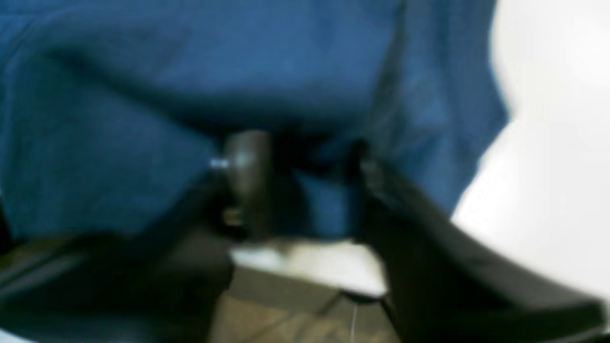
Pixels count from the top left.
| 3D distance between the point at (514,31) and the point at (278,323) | 98.2 cm |
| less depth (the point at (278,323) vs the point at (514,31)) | the point at (514,31) |
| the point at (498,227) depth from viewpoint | 14.4 cm |
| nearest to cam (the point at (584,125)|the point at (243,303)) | the point at (584,125) |
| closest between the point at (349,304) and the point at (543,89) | the point at (543,89) |
